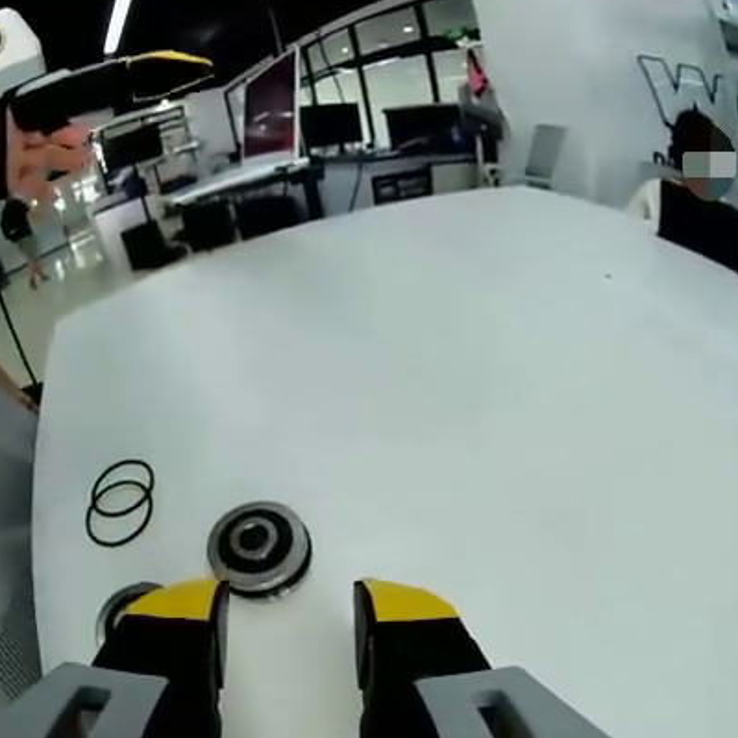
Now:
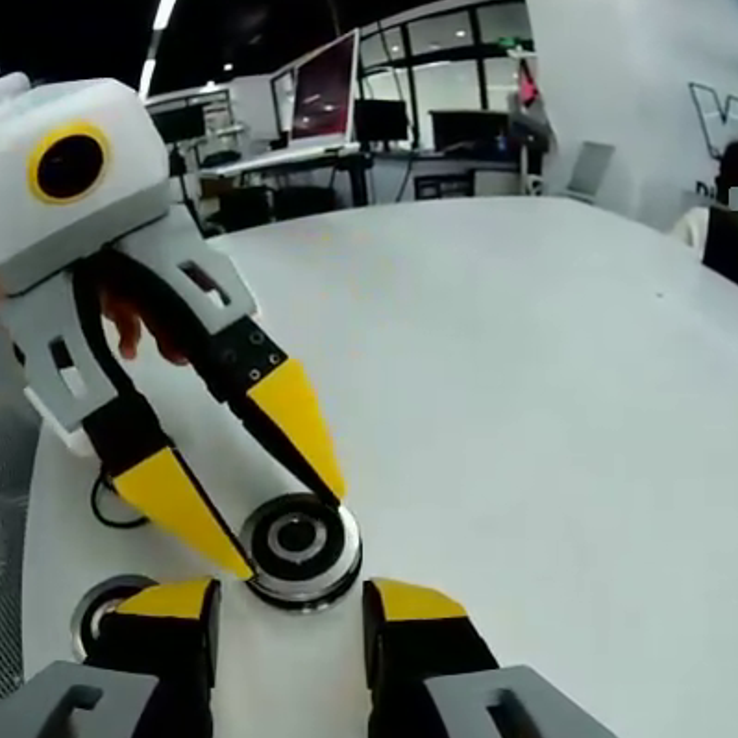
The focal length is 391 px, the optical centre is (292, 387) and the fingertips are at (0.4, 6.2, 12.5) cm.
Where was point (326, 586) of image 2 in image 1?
[282, 575]
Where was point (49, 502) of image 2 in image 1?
[48, 530]
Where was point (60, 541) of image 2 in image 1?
[62, 565]
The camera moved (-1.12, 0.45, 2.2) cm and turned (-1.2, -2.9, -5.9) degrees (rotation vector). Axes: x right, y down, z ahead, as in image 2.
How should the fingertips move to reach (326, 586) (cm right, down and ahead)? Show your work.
Match in image 1: (282, 575)
Lens distortion: too large to triangulate
Depth by eye ≈ 11.0 cm
Right of the camera ≈ 1.1 cm
Down from the camera ≈ 6.2 cm
Offset = (right, down, depth) - fingertips = (1.1, 6.2, 11.0) - (0.4, 6.2, 12.5) = (0.7, 0.0, -1.5) cm
If I closed now, would that point be between the fingertips? yes
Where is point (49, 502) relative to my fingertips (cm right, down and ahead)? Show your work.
Match in image 1: (48, 530)
Lens distortion: too large to triangulate
Depth by eye ≈ 16.8 cm
Right of the camera ≈ -12.6 cm
Down from the camera ≈ 5.9 cm
Offset = (right, down, depth) - fingertips = (-12.6, 5.9, 16.8) - (0.4, 6.2, 12.5) = (-13.0, -0.3, 4.3) cm
If I closed now, would that point be between the fingertips? no
